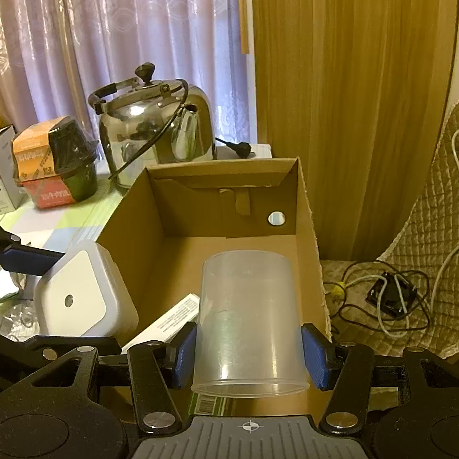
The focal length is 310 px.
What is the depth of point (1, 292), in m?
0.34
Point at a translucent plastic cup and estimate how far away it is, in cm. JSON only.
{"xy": [249, 353], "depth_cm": 11.9}
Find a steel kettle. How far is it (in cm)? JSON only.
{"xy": [152, 122], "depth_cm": 46.8}
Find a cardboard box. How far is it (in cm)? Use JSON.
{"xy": [182, 214], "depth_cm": 45.3}
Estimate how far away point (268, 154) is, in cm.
68.5
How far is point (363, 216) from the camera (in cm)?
89.7
